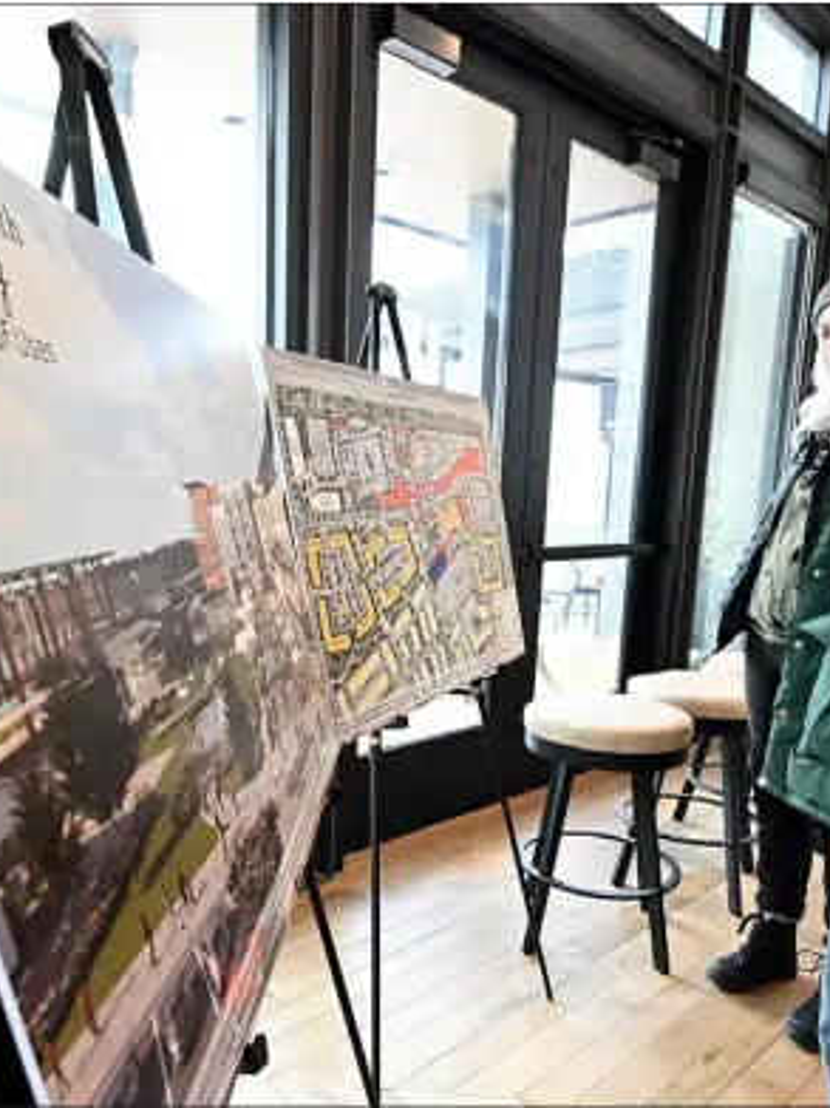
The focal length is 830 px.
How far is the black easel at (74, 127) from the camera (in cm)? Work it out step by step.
Opposite edges: (79, 22), (130, 248)
Physical size ≈ 25.6 cm
Size in the image = √((130 - 79)² + (248 - 22)²) = 232 px
Depth = focal length · physical size / size in the image = 830 · 25.6 / 232 = 91.6 cm
